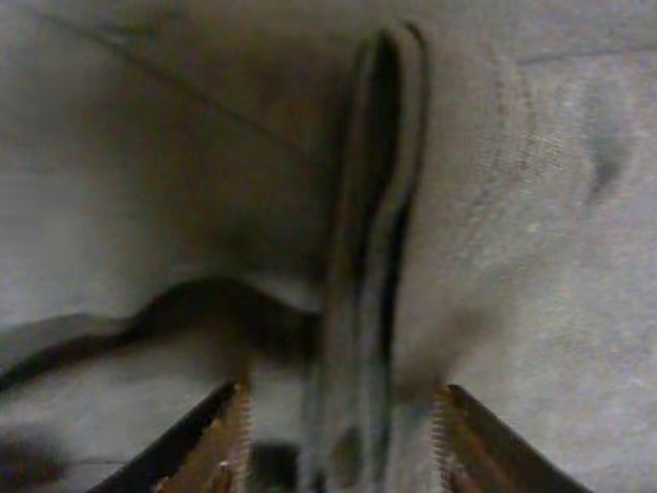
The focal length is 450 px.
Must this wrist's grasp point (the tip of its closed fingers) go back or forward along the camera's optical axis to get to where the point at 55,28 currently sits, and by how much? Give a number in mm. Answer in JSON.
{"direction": "back", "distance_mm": 18}

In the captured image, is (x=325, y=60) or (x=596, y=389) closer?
(x=325, y=60)

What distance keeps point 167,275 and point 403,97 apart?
2.36 inches

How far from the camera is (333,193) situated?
93mm

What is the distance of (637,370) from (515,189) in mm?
69

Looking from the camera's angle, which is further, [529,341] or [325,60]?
[529,341]

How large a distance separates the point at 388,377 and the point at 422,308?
0.018 m

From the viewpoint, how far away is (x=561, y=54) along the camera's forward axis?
0.306ft

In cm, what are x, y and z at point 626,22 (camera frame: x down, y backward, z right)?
(-5.0, -9.6, 6.6)

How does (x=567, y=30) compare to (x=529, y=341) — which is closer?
(x=567, y=30)

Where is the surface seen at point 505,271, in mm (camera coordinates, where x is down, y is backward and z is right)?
(6, -105, 43)

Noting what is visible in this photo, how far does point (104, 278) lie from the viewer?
9.1 centimetres

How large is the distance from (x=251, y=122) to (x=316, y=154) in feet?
0.047

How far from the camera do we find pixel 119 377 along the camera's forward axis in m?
0.095

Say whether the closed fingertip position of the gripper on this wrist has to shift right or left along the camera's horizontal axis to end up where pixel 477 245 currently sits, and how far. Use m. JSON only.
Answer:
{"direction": "right", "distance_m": 0.031}

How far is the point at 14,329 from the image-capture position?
0.092m

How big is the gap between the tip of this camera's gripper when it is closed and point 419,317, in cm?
2.7

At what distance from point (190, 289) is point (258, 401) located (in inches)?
1.21

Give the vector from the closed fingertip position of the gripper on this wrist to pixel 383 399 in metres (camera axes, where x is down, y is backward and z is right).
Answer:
(0.001, -0.009, 0.011)

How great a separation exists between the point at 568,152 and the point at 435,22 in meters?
0.041

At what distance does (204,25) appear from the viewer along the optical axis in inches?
3.24

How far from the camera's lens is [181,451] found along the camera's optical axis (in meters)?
0.064

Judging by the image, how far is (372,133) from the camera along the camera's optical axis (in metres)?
0.089

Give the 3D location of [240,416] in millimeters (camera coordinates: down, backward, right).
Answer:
(35, -92, -18)

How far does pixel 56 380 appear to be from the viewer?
9.3cm
